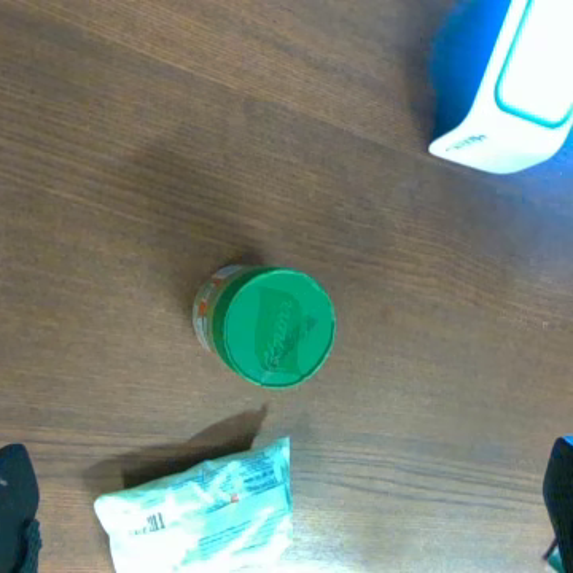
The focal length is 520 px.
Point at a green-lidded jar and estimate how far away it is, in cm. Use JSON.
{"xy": [263, 304], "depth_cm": 27.6}
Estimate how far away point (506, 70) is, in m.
0.35
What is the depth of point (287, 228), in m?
0.37
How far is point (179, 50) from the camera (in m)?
0.33
